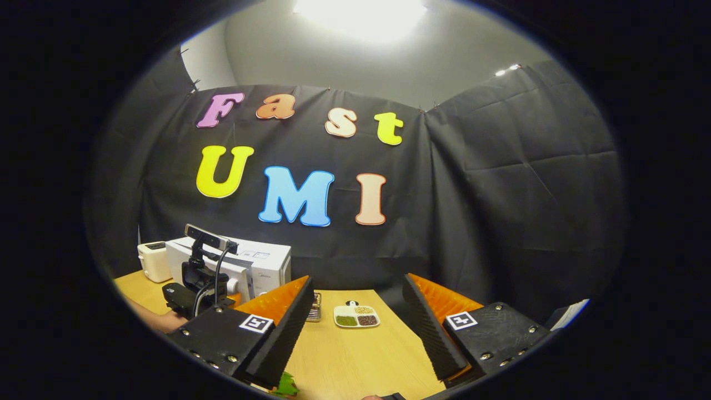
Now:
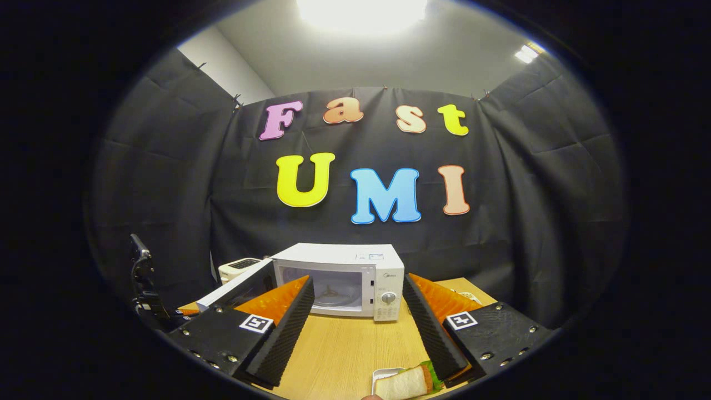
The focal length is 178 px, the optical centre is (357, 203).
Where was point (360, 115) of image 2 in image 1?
[290, 113]
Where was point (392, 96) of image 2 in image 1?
[332, 97]
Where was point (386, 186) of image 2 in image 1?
[298, 187]
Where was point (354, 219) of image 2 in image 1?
[261, 216]
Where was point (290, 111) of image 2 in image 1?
[230, 102]
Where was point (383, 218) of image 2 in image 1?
[290, 218]
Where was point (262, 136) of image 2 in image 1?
[199, 124]
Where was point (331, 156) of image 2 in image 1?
[250, 151]
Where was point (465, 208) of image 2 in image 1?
[380, 219]
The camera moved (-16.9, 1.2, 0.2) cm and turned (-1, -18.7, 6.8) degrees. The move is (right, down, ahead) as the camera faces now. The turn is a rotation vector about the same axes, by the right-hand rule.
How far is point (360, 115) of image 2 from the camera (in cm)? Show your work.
Match in image 1: (290, 113)
Lens distortion: too large to triangulate
Depth ≈ 93.5 cm
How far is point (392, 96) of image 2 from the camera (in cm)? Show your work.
Match in image 1: (332, 97)
Lens distortion: too large to triangulate
Depth ≈ 96.6 cm
